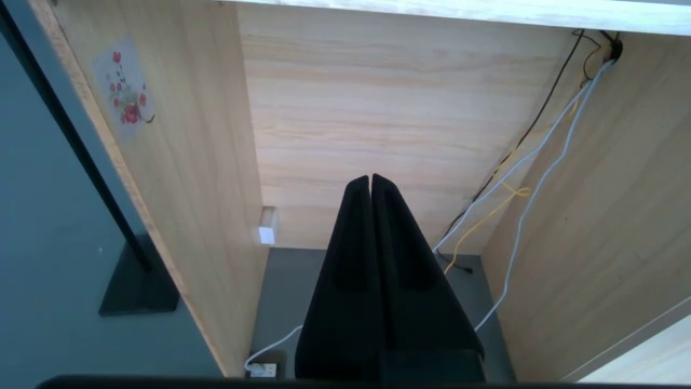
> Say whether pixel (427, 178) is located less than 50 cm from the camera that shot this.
No
